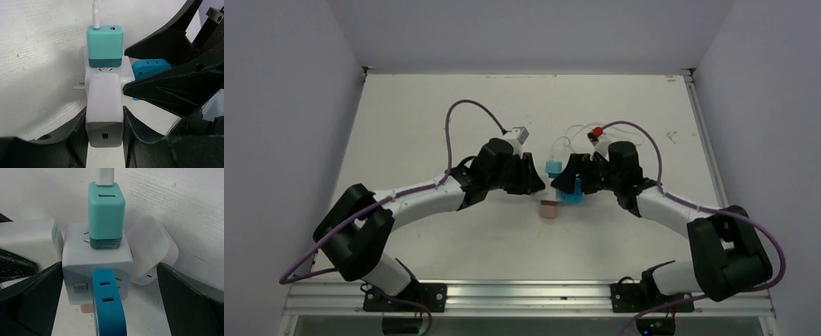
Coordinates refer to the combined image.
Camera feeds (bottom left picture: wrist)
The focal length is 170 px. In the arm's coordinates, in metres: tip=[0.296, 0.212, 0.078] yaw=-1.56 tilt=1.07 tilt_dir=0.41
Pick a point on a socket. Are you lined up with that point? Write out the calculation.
Socket: pixel (74, 258)
Going straight down, the gripper lands at: (110, 266)
Offset right in the picture ≈ -0.015 m
Offset up in the picture ≈ 0.006 m
Picture right, in the arm's axes = (cos(yaw), sin(yaw)) = (cos(-1.56), sin(-1.56)) = (0.011, -1.000)
Picture up, in the arm's axes = (-sin(yaw), cos(yaw)) = (1.000, 0.011)
Move = offset right × picture right + offset up × picture up = -0.015 × (0.011, -1.000) + 0.006 × (1.000, 0.011) = (0.006, 0.015) m
Target = tip + move = (0.296, 0.212) + (0.006, 0.015) = (0.302, 0.227) m
Length of the move = √(0.006² + 0.015²) = 0.016 m
Lined up (within 0.02 m)? 0.016 < 0.02, so yes
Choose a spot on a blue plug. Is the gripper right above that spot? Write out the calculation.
Blue plug: pixel (108, 313)
Going straight down, the gripper lands at: (110, 266)
Offset right in the picture ≈ 0.027 m
Offset up in the picture ≈ -0.025 m
Picture right, in the arm's axes = (cos(yaw), sin(yaw)) = (cos(-1.56), sin(-1.56)) = (0.011, -1.000)
Picture up, in the arm's axes = (-sin(yaw), cos(yaw)) = (1.000, 0.011)
Move = offset right × picture right + offset up × picture up = 0.027 × (0.011, -1.000) + (-0.025) × (1.000, 0.011) = (-0.025, -0.027) m
Target = tip + move = (0.296, 0.212) + (-0.025, -0.027) = (0.271, 0.185) m
Length of the move = √((-0.025)² + (-0.027)²) = 0.037 m
Lined up (within 0.02 m)? 0.037 ≥ 0.02, so no
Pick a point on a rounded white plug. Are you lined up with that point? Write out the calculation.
Rounded white plug: pixel (150, 248)
Going straight down, the gripper lands at: (110, 266)
Offset right in the picture ≈ 0.024 m
Offset up in the picture ≈ 0.017 m
Picture right, in the arm's axes = (cos(yaw), sin(yaw)) = (cos(-1.56), sin(-1.56)) = (0.011, -1.000)
Picture up, in the arm's axes = (-sin(yaw), cos(yaw)) = (1.000, 0.011)
Move = offset right × picture right + offset up × picture up = 0.024 × (0.011, -1.000) + 0.017 × (1.000, 0.011) = (0.017, -0.024) m
Target = tip + move = (0.296, 0.212) + (0.017, -0.024) = (0.313, 0.188) m
Length of the move = √(0.017² + (-0.024)²) = 0.029 m
Lined up (within 0.02 m)? 0.029 ≥ 0.02, so no
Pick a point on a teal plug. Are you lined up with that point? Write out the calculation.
Teal plug: pixel (106, 213)
Going straight down, the gripper lands at: (110, 266)
Offset right in the picture ≈ 0.015 m (as if seen from straight overhead; perspective puts the point's pixel left of the landing spot)
Offset up in the picture ≈ 0.039 m
Picture right, in the arm's axes = (cos(yaw), sin(yaw)) = (cos(-1.56), sin(-1.56)) = (0.011, -1.000)
Picture up, in the arm's axes = (-sin(yaw), cos(yaw)) = (1.000, 0.011)
Move = offset right × picture right + offset up × picture up = 0.015 × (0.011, -1.000) + 0.039 × (1.000, 0.011) = (0.039, -0.015) m
Target = tip + move = (0.296, 0.212) + (0.039, -0.015) = (0.335, 0.197) m
Length of the move = √(0.039² + (-0.015)²) = 0.042 m
Lined up (within 0.02 m)? 0.042 ≥ 0.02, so no
